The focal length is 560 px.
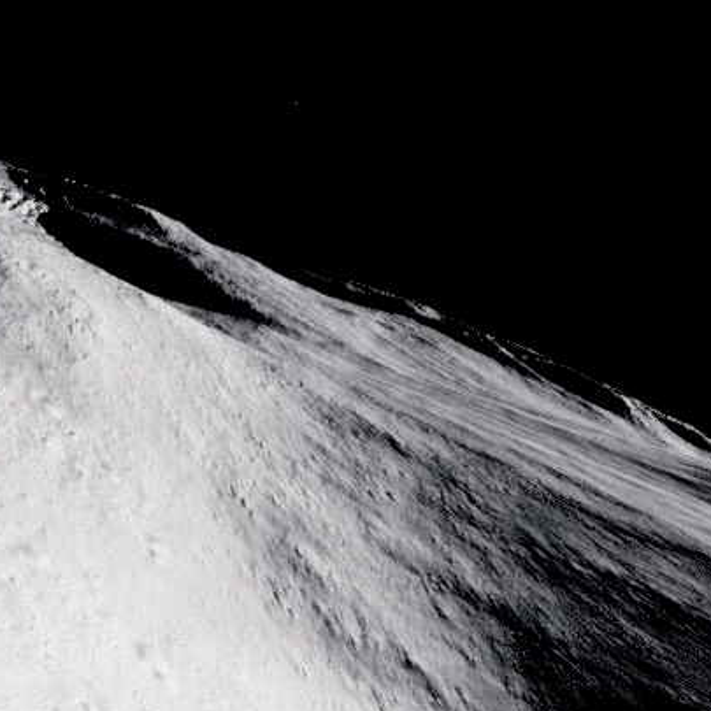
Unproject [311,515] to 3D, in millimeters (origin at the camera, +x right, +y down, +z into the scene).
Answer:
(-3396, 12179, 41050)

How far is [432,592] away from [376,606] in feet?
25.1

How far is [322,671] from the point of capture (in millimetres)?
26227

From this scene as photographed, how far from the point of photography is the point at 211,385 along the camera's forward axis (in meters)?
50.9

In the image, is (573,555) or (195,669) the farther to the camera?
(573,555)

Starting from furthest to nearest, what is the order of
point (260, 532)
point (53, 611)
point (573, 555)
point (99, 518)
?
point (573, 555), point (260, 532), point (99, 518), point (53, 611)

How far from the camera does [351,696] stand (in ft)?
85.3

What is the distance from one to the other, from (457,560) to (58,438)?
35638 millimetres

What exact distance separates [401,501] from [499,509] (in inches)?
634

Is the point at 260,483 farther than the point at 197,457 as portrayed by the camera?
Yes

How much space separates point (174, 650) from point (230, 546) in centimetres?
1242

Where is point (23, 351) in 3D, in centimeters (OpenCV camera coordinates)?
(-1889, -15, 3008)

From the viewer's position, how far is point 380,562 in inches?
1618

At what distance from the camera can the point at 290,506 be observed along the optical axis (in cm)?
4012

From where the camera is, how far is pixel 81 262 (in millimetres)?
56230

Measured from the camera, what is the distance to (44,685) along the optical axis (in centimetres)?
1098

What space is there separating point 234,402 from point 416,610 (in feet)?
80.4

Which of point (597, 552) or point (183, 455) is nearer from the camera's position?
point (183, 455)

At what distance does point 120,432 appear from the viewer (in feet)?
103

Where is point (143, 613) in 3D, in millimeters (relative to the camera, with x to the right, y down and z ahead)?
(-7640, 9314, 18464)

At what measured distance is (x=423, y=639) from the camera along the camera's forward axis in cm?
3545

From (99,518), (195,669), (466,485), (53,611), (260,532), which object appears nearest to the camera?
(53,611)

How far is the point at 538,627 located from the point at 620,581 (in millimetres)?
18918
